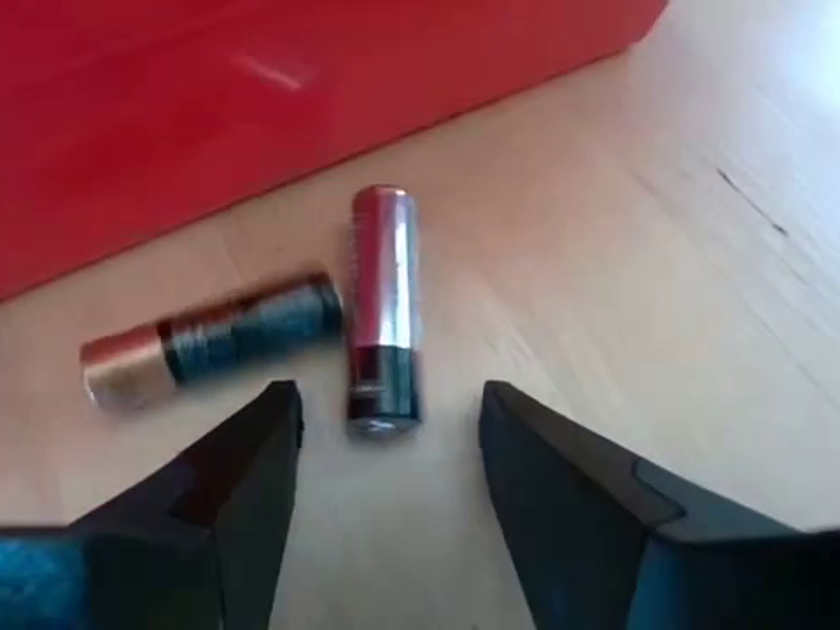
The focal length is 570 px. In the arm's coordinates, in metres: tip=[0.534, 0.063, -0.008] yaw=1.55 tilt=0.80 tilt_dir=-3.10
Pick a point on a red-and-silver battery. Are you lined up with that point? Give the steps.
Red-and-silver battery: at (380, 307)
Spot straight below the gripper: (395, 410)
Offset right in the picture ≈ -0.002 m
Offset up in the picture ≈ 0.016 m
Picture right, in the arm's axes = (cos(yaw), sin(yaw)) = (cos(1.55), sin(1.55)) = (0.021, 1.000)
Picture up, in the arm's axes = (-sin(yaw), cos(yaw)) = (-1.000, 0.021)
Move = offset right · picture right + offset up · picture up = -0.002 · (0.021, 1.000) + 0.016 · (-1.000, 0.021) = (-0.016, -0.002) m
Goal = tip + move = (0.534, 0.063) + (-0.016, -0.002) = (0.518, 0.061) m
Length of the move = √((-0.016)² + (-0.002)²) = 0.016 m
Lined up (within 0.02 m)? 0.016 < 0.02, so yes
